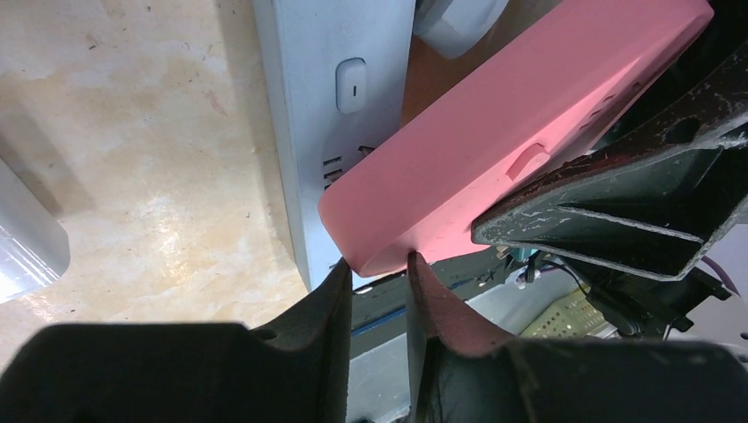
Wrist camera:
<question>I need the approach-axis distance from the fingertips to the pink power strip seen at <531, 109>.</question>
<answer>0.010 metres</answer>
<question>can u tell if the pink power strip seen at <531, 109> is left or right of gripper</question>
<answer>Right</answer>
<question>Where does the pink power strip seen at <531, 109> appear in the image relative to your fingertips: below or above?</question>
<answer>Above</answer>
